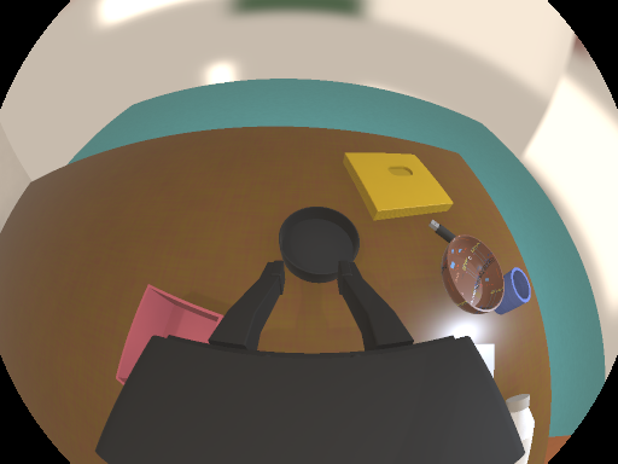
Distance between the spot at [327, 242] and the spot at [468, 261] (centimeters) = 18.3
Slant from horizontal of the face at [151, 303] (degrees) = 90
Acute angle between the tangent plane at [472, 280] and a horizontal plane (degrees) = 0
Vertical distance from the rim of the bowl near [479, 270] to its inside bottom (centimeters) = 2.7
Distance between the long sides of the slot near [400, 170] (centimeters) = 2.2
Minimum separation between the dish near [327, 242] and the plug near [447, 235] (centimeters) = 11.1
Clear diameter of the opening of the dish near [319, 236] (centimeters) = 7.4
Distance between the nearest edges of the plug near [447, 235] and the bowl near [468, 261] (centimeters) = 0.9
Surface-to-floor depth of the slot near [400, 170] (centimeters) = 0.6
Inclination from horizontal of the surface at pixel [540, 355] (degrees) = 0
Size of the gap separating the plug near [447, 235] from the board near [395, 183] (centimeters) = 1.7
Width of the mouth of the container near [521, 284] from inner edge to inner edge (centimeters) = 3.8
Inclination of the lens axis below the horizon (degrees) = 54
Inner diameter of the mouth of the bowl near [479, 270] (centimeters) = 8.9
